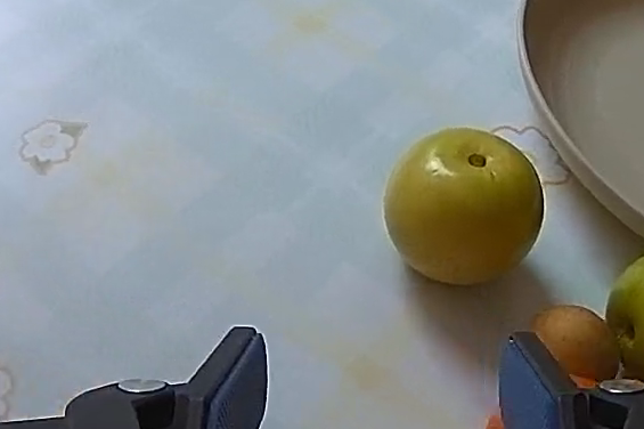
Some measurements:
Facing the lens head-on, would the green apple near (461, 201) be off to your right or left?
left
If someone blew on the green apple from the side facing away from the middle of the photo, which way would it drift in the image, left or right?
left
